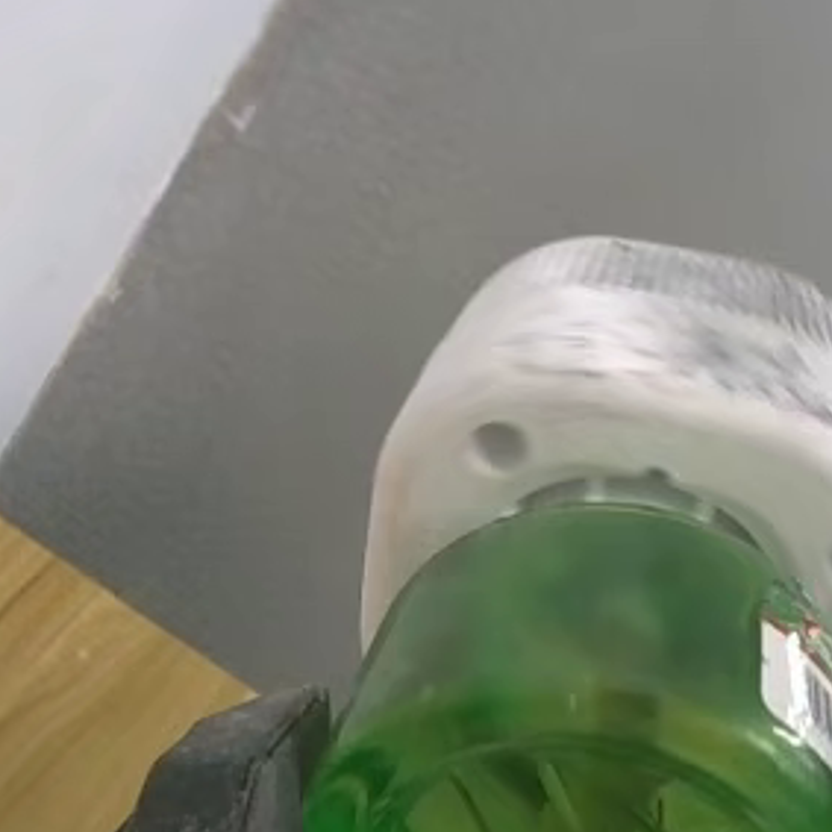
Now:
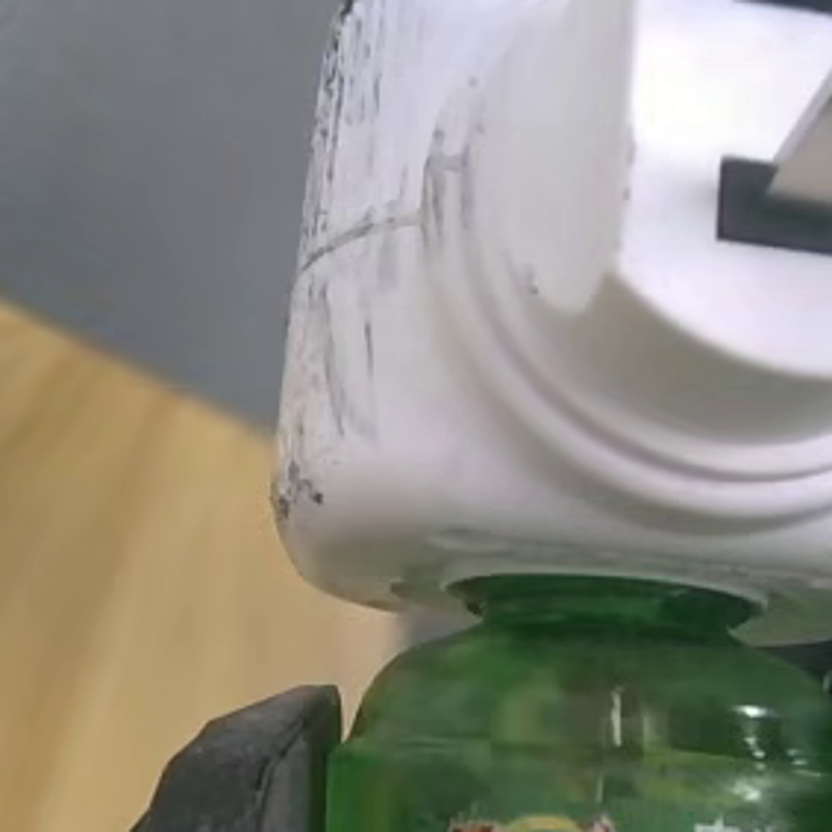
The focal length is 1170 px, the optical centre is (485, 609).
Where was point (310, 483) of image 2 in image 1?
moved
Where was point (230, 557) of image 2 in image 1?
out of view
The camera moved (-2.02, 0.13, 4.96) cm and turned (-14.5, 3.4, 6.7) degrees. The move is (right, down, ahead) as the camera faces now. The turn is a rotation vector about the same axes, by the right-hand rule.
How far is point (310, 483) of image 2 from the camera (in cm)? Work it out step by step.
Match in image 1: it moved, so can't triangulate
Depth: about 8.3 cm
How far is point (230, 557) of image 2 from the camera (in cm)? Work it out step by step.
Match in image 1: out of view, so can't triangulate
Depth: about 40.6 cm
